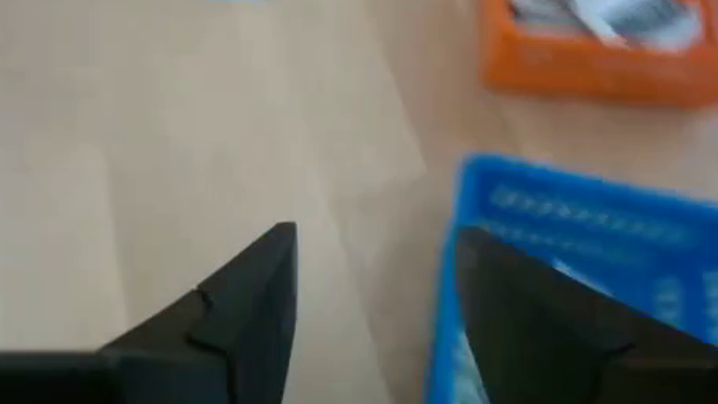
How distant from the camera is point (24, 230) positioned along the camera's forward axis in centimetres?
20.4

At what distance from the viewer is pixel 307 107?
242mm

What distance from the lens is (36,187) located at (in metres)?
0.21

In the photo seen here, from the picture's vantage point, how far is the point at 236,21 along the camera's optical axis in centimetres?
24.8

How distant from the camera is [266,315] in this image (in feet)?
0.25

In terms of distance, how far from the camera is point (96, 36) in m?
0.23

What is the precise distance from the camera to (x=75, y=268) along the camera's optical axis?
0.20 m

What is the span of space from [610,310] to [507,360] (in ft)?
0.07

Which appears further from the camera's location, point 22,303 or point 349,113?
point 349,113

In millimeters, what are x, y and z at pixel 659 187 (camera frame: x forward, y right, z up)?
(251, 143, 7)

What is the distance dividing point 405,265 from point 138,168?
126mm

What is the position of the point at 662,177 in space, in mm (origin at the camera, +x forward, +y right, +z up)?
(253, 146, 12)

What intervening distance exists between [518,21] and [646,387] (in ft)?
0.75

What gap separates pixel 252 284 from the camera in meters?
0.08

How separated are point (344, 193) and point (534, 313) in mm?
158

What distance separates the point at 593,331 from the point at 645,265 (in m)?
0.17

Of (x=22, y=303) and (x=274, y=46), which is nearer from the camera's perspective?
(x=22, y=303)

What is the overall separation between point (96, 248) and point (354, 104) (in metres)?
0.13

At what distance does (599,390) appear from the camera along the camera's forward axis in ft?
0.21

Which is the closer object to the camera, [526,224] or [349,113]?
[526,224]

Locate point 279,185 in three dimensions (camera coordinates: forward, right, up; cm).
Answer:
(22.7, -3.6, 0.8)
